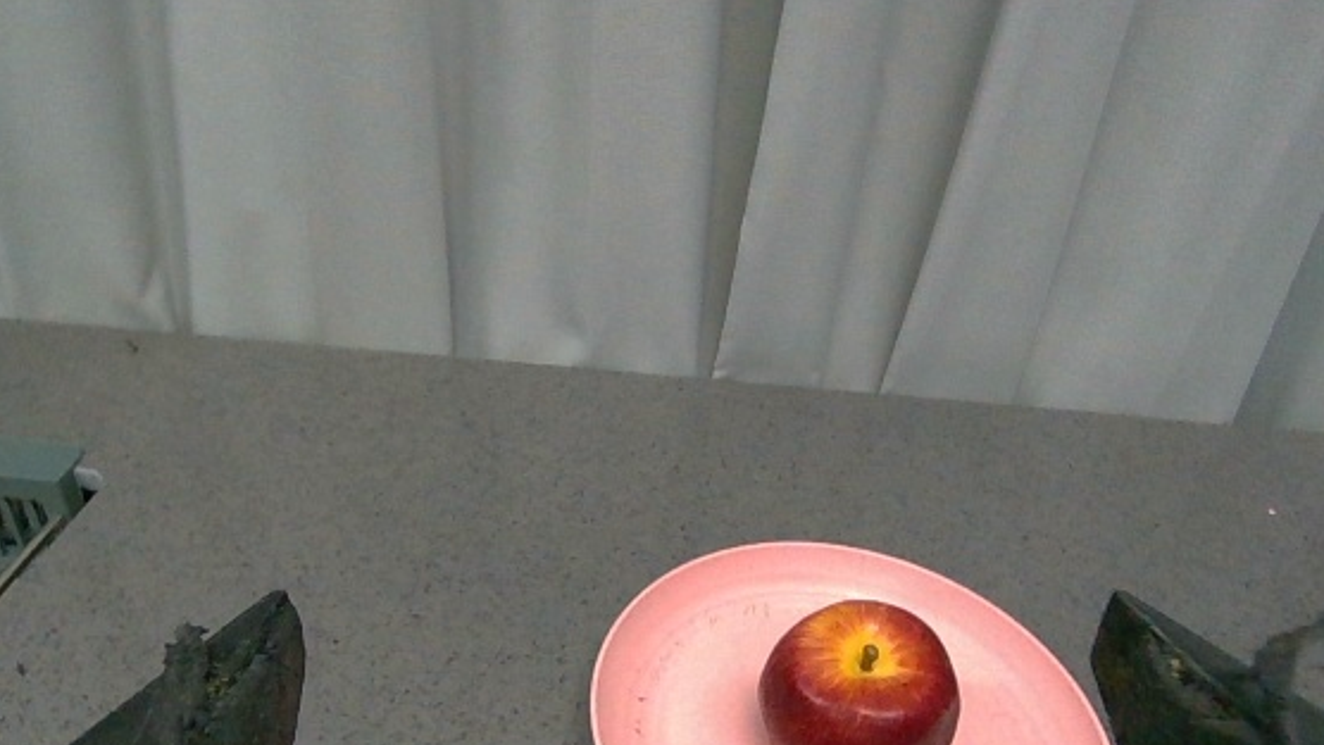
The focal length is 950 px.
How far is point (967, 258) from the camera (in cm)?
65.0
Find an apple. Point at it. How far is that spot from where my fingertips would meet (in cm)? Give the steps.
Where the fingertips would meet: at (696, 622), depth ≈ 10.2 cm
Apple: at (858, 696), depth ≈ 37.3 cm
Forward = object depth - fingertip depth = 37.3 - 10.2 = 27.1 cm
Right of the fingertips ≈ 9.1 cm
Down from the fingertips ≈ 7.8 cm
Total distance = sqrt(forward^2 + right^2 + down^2) = sqrt(27.1^2 + 9.1^2 + 7.8^2) = 29.6 cm
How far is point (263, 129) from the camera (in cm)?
65.7
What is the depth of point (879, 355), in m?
0.714
